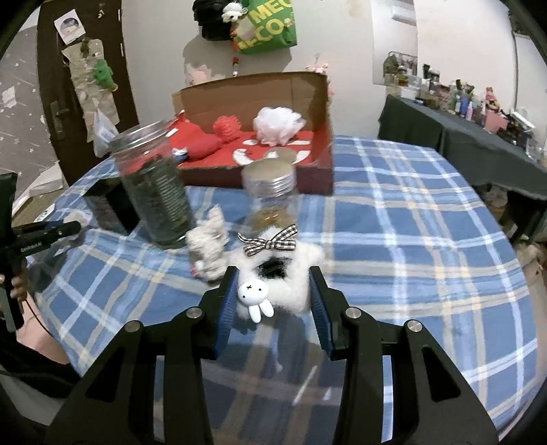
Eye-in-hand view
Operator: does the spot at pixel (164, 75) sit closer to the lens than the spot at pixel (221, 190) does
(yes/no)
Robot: No
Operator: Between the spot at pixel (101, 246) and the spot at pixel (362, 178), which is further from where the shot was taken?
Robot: The spot at pixel (362, 178)
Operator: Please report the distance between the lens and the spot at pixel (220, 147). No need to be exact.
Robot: 398 millimetres
